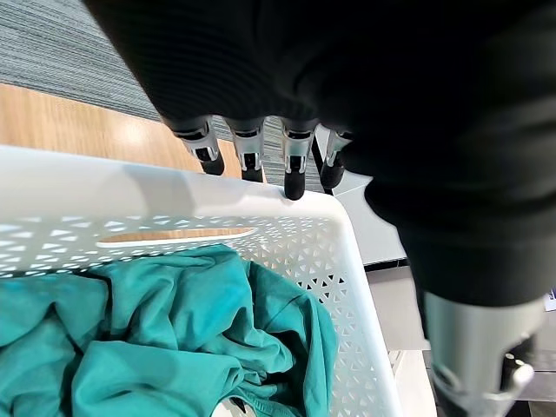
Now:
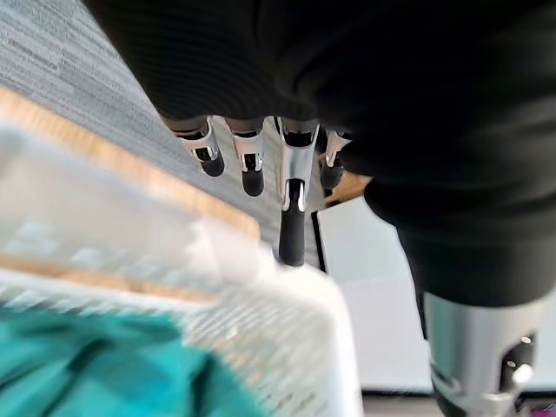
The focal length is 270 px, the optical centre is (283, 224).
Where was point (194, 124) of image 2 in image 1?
on the gripper
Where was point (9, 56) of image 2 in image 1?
out of view
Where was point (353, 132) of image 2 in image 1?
on the gripper
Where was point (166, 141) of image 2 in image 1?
hidden
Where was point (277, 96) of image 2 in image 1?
on the gripper
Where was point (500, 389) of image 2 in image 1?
on the gripper
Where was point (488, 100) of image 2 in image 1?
on the gripper
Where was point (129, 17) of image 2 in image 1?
on the gripper
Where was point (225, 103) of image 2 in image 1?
on the gripper
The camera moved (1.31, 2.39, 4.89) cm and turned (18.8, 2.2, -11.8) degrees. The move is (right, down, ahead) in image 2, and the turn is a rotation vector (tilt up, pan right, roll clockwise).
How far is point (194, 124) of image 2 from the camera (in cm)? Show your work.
In image 1: it moves with the camera, so can't triangulate
Estimated depth ≈ 11.0 cm
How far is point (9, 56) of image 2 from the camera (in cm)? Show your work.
In image 1: out of view, so can't triangulate
Estimated depth ≈ 49.8 cm
